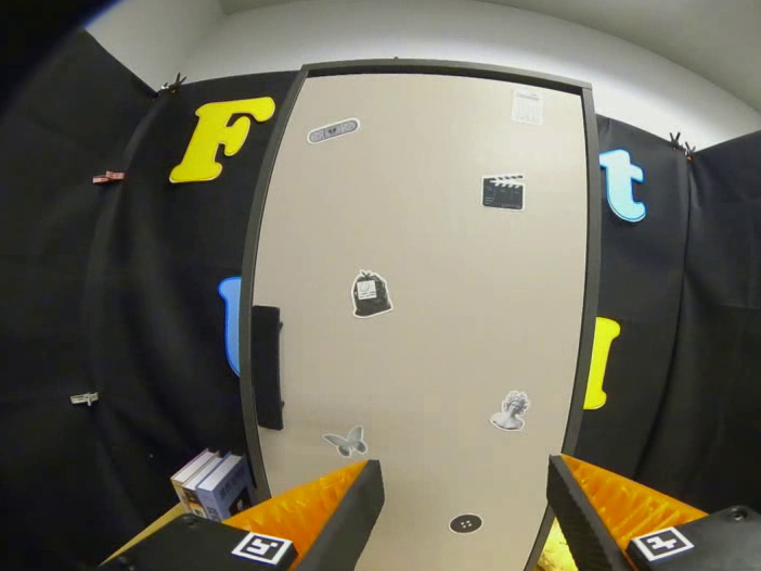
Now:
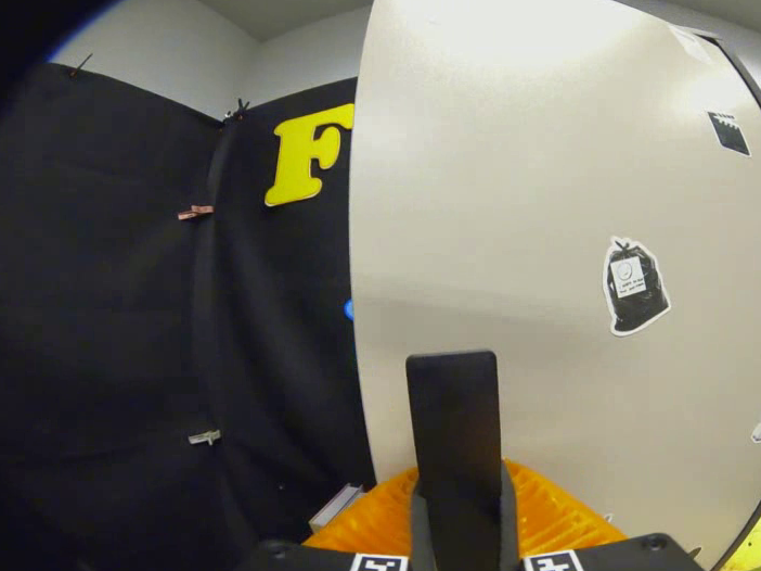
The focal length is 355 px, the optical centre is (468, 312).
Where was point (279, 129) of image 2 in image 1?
[200, 110]
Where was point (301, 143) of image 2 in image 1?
[215, 127]
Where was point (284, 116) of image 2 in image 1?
[209, 98]
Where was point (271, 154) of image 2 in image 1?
[187, 133]
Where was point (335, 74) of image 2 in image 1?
[268, 65]
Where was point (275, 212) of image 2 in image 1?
[175, 188]
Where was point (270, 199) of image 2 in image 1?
[174, 175]
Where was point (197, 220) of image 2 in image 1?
[107, 186]
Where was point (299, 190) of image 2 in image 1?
[201, 172]
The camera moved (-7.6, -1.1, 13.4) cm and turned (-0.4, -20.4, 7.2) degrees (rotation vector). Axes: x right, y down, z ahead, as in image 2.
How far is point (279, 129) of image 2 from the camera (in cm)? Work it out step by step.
In image 1: (200, 110)
Lens distortion: too large to triangulate
Estimated depth ≈ 74.2 cm
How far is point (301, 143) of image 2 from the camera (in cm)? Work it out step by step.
In image 1: (215, 127)
Lens distortion: too large to triangulate
Estimated depth ≈ 73.6 cm
